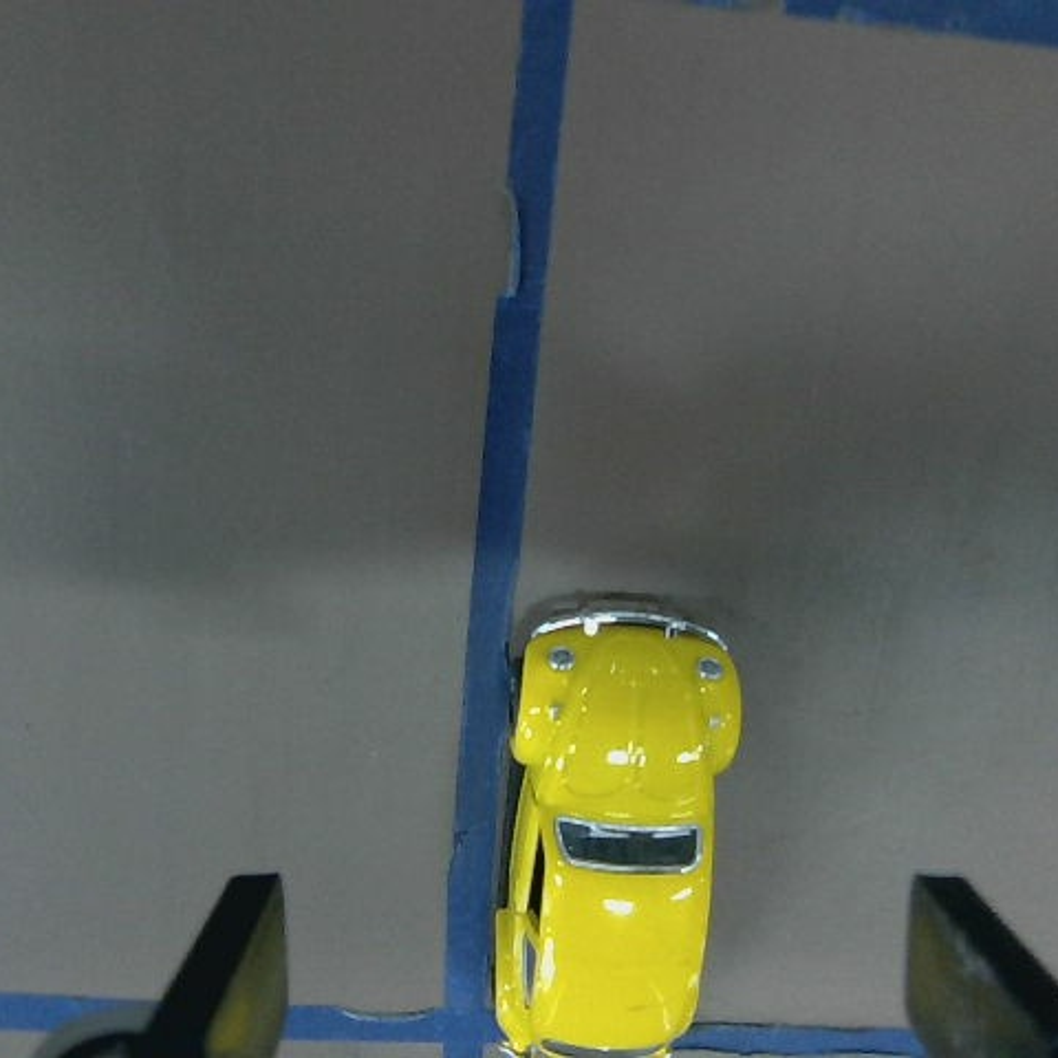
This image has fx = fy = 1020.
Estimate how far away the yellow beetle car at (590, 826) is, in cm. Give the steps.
Actual size ≈ 4.2 cm
Edges: (515, 820), (713, 837)
Size in the image = sqrt((713 - 515)^2 + (837 - 820)^2) = 199 px
Depth = focal length * actual size / size in the image = 1020 * 4.2 / 199 = 21.5 cm
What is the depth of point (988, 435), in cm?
22.4
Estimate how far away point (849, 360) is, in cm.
21.8
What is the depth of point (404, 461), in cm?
21.9
